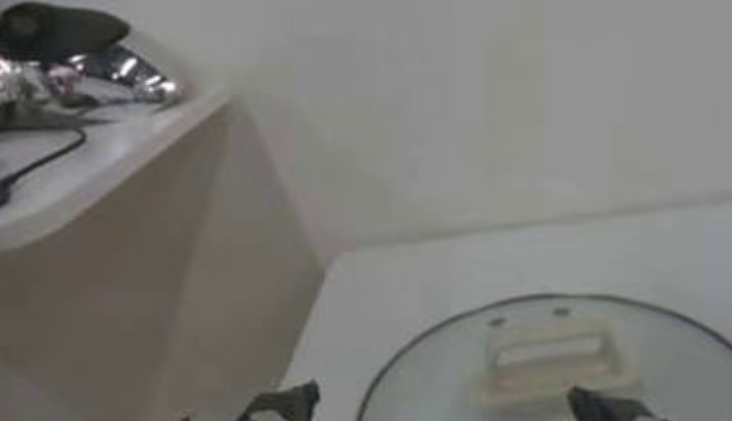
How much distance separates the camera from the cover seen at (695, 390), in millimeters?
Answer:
I'd say 421 millimeters.
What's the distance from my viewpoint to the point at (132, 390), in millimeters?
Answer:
Roughly 897 millimeters.
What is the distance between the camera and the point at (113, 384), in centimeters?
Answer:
About 89.9 centimeters.
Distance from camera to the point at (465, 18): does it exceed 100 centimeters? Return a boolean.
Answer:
false
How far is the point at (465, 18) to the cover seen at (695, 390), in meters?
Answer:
I get 0.392 meters.
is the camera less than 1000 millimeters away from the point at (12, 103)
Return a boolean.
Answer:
true
